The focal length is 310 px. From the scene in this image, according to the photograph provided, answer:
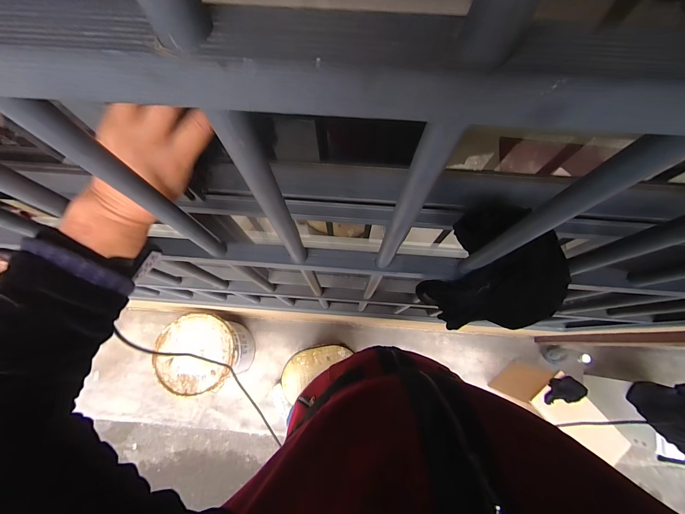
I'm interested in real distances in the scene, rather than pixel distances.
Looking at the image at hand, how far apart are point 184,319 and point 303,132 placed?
0.985 meters

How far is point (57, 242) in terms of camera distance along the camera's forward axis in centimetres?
24.6

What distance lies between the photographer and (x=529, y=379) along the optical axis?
1241 millimetres

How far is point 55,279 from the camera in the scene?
9.54 inches

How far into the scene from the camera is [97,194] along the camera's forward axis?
270 mm

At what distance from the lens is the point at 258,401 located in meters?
1.470

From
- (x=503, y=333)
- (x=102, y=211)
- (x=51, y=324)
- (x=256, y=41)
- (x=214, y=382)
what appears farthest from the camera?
(x=503, y=333)

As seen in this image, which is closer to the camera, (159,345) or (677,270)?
(677,270)

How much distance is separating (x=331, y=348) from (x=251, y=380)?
1.834 feet

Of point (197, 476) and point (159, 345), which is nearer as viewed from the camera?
point (159, 345)

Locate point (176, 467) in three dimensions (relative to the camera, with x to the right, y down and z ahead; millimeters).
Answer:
(-808, 1025, 1489)

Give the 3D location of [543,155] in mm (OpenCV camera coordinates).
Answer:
(204, -103, 311)

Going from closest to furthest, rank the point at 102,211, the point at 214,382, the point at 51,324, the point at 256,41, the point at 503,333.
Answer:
the point at 256,41 < the point at 51,324 < the point at 102,211 < the point at 214,382 < the point at 503,333

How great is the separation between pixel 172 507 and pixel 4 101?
0.303 metres

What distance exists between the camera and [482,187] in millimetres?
385

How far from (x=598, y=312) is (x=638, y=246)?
1.644 feet

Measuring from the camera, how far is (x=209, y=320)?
1196 millimetres

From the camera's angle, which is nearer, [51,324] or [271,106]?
[271,106]

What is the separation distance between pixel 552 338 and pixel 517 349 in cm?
18.7

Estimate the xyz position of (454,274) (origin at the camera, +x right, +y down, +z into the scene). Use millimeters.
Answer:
(143, 23, 390)

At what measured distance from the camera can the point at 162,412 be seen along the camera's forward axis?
1463 mm

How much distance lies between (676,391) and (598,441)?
307 millimetres

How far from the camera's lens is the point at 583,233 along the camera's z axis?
17.80 inches
